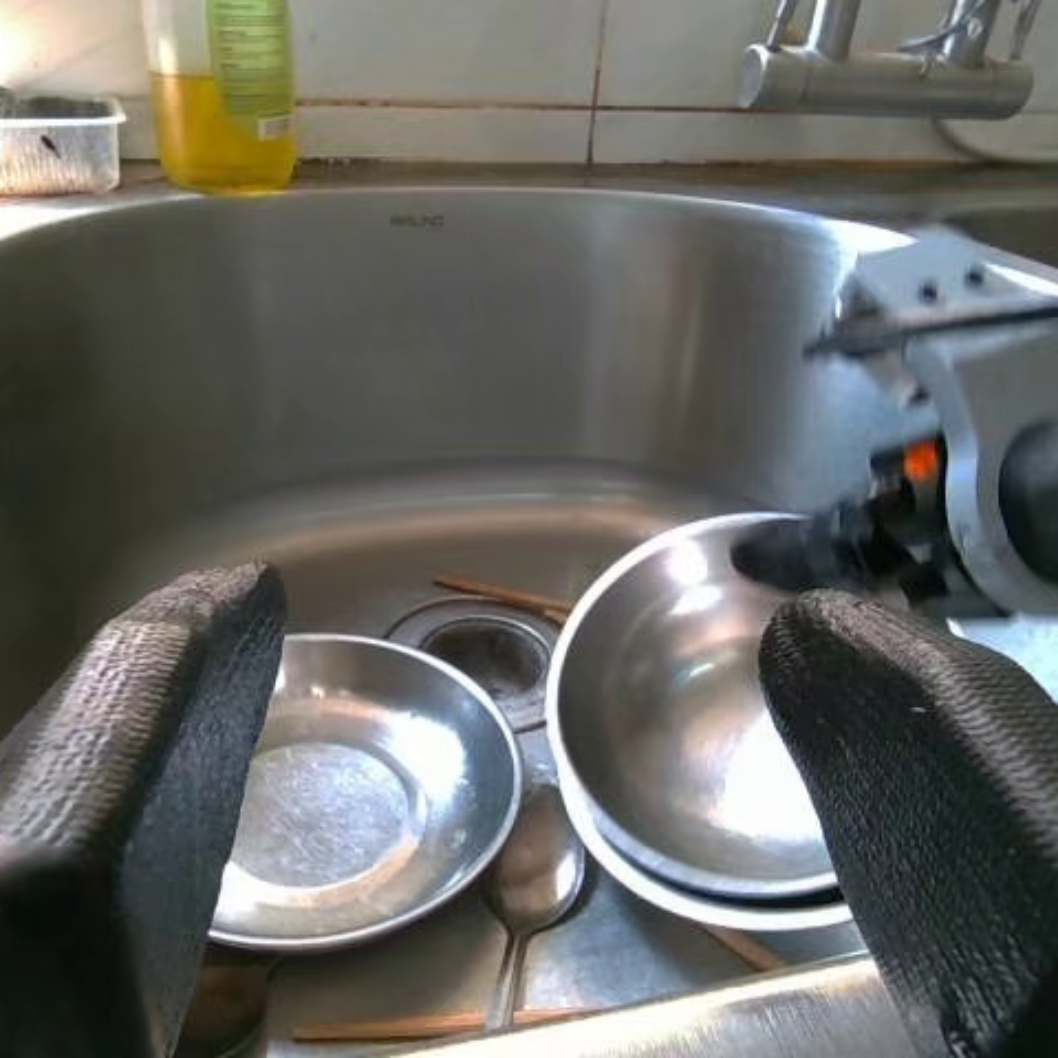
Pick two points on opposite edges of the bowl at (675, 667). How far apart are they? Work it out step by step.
Real size ≈ 14.3 cm
Opposite edges: (660, 536), (702, 895)
Apparent size = sqrt((702 - 660)^2 + (895 - 536)^2) = 361 px
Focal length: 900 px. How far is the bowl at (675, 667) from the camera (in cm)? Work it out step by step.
Depth = focal length * real size / apparent size = 900 * 14.3 / 361 = 35.7 cm
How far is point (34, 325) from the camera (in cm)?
37.2
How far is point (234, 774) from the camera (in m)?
0.084
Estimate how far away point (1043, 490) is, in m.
0.224
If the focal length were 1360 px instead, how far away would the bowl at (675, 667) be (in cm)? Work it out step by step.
Depth = focal length * real size / apparent size = 1360 * 14.3 / 361 = 53.9 cm
